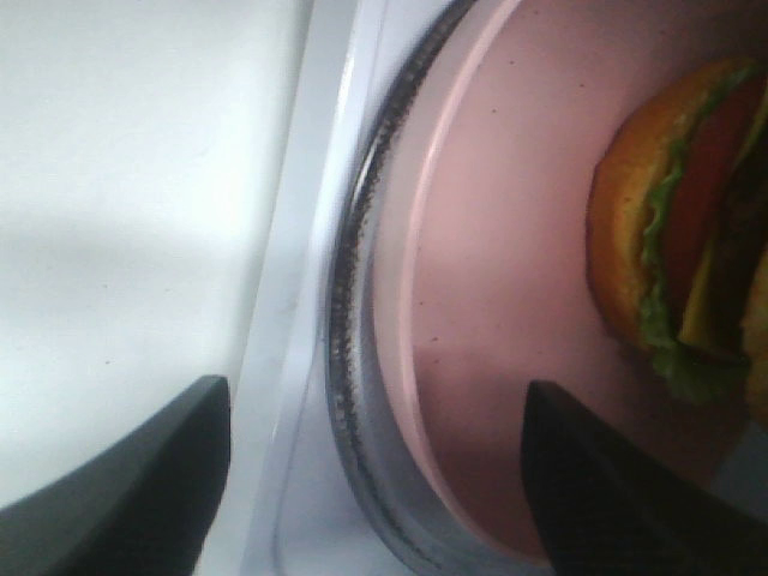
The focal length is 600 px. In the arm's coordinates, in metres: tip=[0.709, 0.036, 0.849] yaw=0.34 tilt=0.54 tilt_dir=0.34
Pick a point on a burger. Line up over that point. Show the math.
Burger: at (678, 198)
Going straight down, the gripper lands at: (276, 315)
Error right in the image ≈ 0.115 m
Error up in the image ≈ 0.028 m
Image right, in the arm's axes = (cos(yaw), sin(yaw)) = (cos(0.34), sin(0.34)) = (0.943, 0.333)
Image up, in the arm's axes = (-sin(yaw), cos(yaw)) = (-0.333, 0.943)
Move = error right × image right + error up × image up = 0.115 × (0.943, 0.333) + 0.028 × (-0.333, 0.943) = (0.099, 0.065) m
Goal = tip + move = (0.709, 0.036) + (0.099, 0.065) = (0.808, 0.101) m
Length of the move = √(0.099² + 0.065²) = 0.118 m
Lined up to begin with (within 0.02 m)? 0.118 ≥ 0.02, so no
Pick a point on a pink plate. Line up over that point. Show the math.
Pink plate: at (484, 309)
Going straight down, the gripper lands at: (276, 315)
Error right in the image ≈ 0.061 m
Error up in the image ≈ -0.005 m
Image right, in the arm's axes = (cos(yaw), sin(yaw)) = (cos(0.34), sin(0.34)) = (0.943, 0.333)
Image up, in the arm's axes = (-sin(yaw), cos(yaw)) = (-0.333, 0.943)
Move = error right × image right + error up × image up = 0.061 × (0.943, 0.333) + (-0.005) × (-0.333, 0.943) = (0.059, 0.016) m
Goal = tip + move = (0.709, 0.036) + (0.059, 0.016) = (0.768, 0.052) m
Length of the move = √(0.059² + 0.016²) = 0.061 m
Lined up to begin with (within 0.02 m)? 0.061 ≥ 0.02, so no
